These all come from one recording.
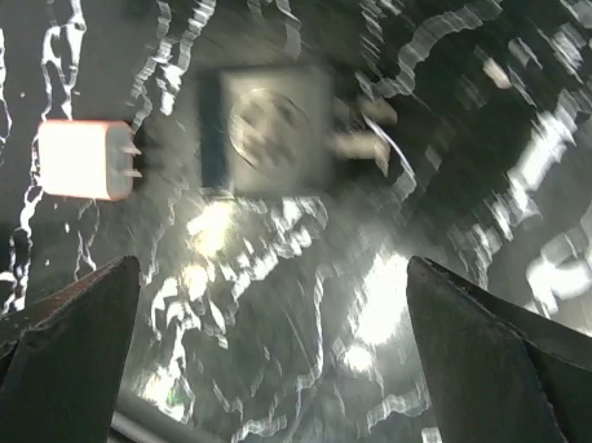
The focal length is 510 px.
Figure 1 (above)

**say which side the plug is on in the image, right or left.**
left

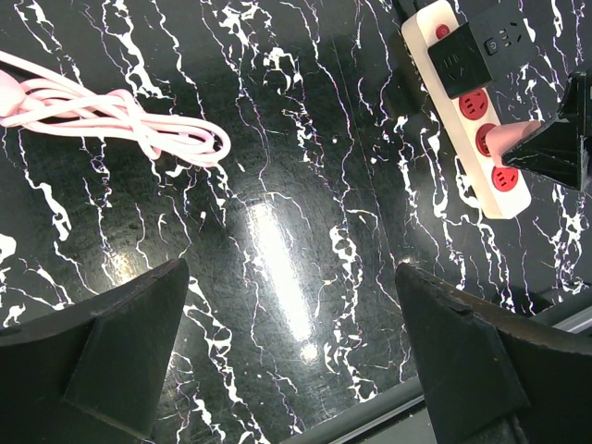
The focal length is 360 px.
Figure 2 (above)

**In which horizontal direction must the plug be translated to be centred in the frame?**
left

